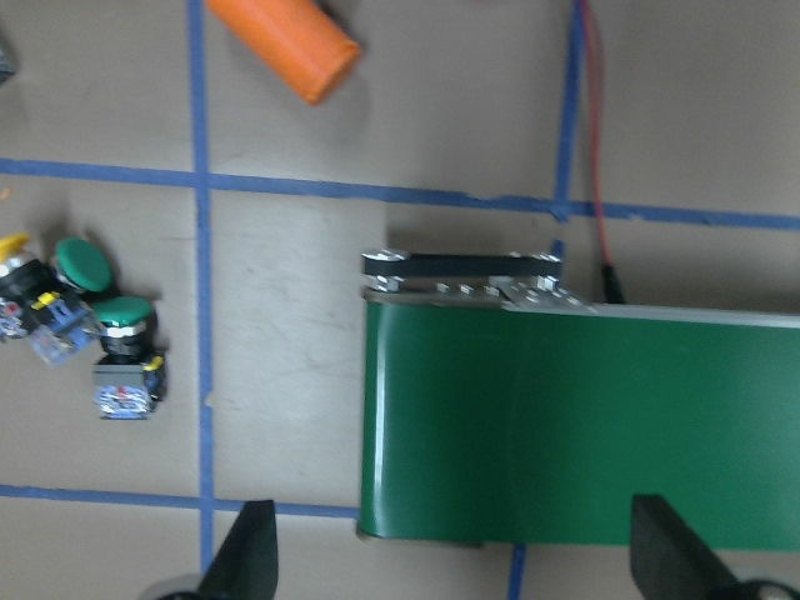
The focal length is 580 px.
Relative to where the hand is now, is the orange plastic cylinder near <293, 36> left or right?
Left.
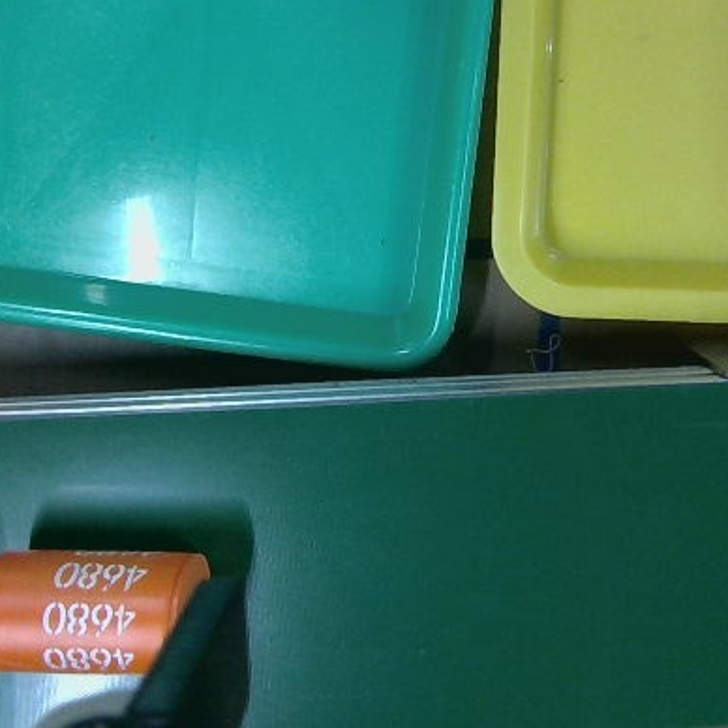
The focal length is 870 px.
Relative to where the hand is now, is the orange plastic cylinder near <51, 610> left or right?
Left.
